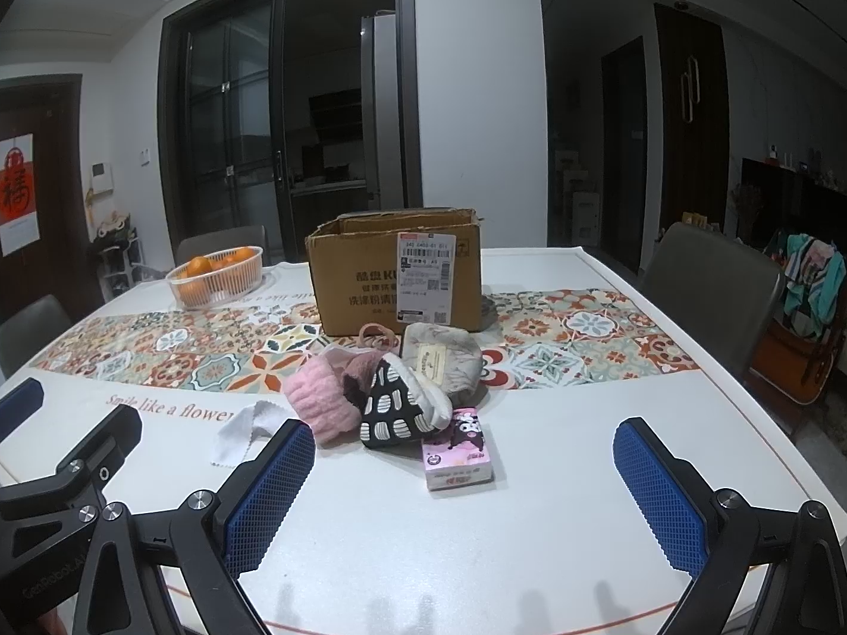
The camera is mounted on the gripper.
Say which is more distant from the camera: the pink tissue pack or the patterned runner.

the patterned runner

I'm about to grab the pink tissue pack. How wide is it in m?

0.050 meters

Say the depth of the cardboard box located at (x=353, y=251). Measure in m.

0.460 meters

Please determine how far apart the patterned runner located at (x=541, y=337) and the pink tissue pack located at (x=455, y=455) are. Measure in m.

0.265 meters

